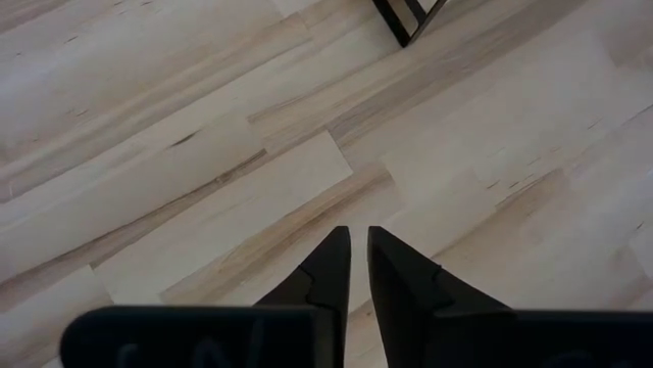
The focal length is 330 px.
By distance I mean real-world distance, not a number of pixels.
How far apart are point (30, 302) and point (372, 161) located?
27.5cm

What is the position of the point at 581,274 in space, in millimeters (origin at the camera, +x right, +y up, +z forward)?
(226, -78, 292)

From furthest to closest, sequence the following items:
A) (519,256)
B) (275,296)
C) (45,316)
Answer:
(519,256)
(45,316)
(275,296)

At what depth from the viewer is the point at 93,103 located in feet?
0.82

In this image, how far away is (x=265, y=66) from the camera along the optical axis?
26.7cm

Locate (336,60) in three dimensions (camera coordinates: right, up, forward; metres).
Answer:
(0.006, 0.105, 0.275)

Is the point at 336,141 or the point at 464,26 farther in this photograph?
the point at 464,26

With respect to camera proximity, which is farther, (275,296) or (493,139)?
(493,139)

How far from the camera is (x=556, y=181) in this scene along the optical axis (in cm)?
29.4

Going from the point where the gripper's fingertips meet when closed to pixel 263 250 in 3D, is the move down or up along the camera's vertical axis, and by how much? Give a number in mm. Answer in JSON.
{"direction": "down", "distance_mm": 31}

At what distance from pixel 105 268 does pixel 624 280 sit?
439mm

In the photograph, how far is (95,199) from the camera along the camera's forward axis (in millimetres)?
245

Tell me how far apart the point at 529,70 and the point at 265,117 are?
24.0 centimetres

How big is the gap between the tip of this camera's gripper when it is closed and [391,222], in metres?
0.17

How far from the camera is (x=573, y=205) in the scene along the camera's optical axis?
11.61 inches

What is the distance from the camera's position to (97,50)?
251 mm

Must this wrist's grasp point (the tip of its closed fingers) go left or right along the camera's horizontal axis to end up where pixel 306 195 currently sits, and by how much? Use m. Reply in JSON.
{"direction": "left", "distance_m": 0.028}

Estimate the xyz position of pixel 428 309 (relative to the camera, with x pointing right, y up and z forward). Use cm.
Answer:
(1.8, -2.2, 5.8)

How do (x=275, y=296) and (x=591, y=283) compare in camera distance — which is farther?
(x=591, y=283)

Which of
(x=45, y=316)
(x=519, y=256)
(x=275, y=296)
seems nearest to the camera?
(x=275, y=296)

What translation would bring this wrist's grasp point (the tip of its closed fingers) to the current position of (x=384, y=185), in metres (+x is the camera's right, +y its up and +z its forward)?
(0.036, 0.020, 0.164)

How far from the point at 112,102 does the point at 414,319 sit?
0.28m

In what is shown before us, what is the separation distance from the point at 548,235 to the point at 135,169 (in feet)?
1.15

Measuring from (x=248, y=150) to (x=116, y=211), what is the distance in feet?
0.35

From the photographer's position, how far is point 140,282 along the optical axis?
246 mm

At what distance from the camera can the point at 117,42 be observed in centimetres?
25.4

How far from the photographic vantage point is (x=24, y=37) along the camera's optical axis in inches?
9.67
